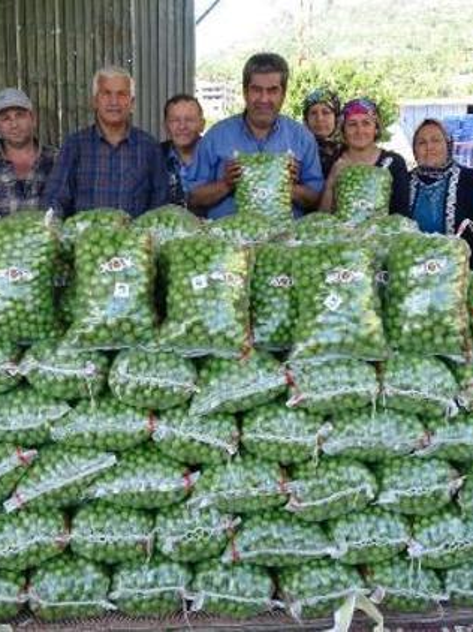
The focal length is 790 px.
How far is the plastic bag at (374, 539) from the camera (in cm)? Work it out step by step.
Endpoints: (329, 536), (410, 536)
True span ≈ 21.5 cm
Span in the image = 410 − 329 = 81 px
Depth = focal length × true span / span in the image = 790 × 21.5 / 81 = 209.7 cm
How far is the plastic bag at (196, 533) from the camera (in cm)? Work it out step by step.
Endpoints: (154, 522), (239, 522)
True span ≈ 22.2 cm
Span in the image = 239 − 154 = 85 px
Depth = focal length × true span / span in the image = 790 × 22.2 / 85 = 206.3 cm
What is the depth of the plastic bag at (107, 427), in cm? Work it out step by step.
Endpoints: (54, 422), (151, 433)
True span ≈ 25.0 cm
Span in the image = √((151 − 54)² + (433 − 422)²) = 98 px
Depth = focal length × true span / span in the image = 790 × 25.0 / 98 = 201.5 cm
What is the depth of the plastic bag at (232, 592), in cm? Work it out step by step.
Endpoints: (191, 584), (274, 594)
True span ≈ 22.5 cm
Span in the image = √((274 − 191)² + (594 − 584)²) = 84 px
Depth = focal length × true span / span in the image = 790 × 22.5 / 84 = 211.6 cm
